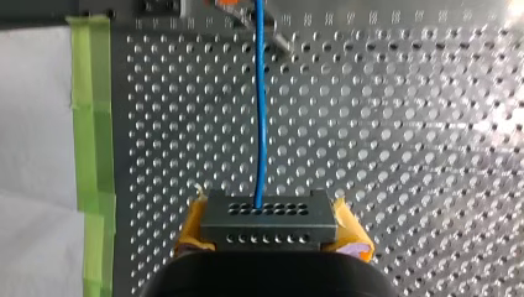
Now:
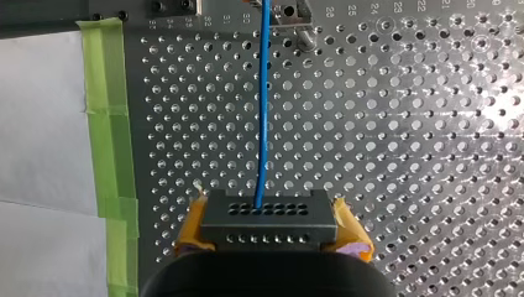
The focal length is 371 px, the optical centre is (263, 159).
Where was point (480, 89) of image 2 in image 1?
[449, 101]
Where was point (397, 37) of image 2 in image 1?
[370, 48]
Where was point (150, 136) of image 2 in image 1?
[130, 134]
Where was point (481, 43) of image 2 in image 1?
[451, 57]
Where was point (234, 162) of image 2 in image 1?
[210, 163]
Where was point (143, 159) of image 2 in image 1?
[123, 155]
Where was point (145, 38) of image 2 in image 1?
[131, 37]
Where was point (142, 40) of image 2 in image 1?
[128, 38]
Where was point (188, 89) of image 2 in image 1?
[169, 89]
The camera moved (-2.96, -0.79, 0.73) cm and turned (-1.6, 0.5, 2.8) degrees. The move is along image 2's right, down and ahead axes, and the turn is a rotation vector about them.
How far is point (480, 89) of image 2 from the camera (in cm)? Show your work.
Match in image 1: (449, 101)
Lens distortion: small
With the camera's turn undone = (449, 101) rotated by (1.6, -0.5, -2.8) degrees = (443, 82)
Parallax in x = 443 - 480 = -37 px
Pixels from centre = 443 - 263 = 180 px
Depth = (focal length * move right - pixels from centre * move ahead) / parallax = (371 * (-2.96) - 180 * 0.73) / (-37) = (-1098.16 - 131.4) / (-37) = -1229.56 / (-37) = 33.2 cm
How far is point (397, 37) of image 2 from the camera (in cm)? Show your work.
Match in image 1: (370, 48)
Lens distortion: small
With the camera's turn undone = (370, 48) rotated by (1.6, -0.5, -2.8) degrees = (362, 32)
Parallax in x = 362 - 397 = -35 px
Pixels from centre = 362 - 263 = 99 px
Depth = (focal length * move right - pixels from centre * move ahead) / parallax = (371 * (-2.96) - 99 * 0.73) / (-35) = (-1098.16 - 72.27) / (-35) = -1170.43 / (-35) = 33.4 cm
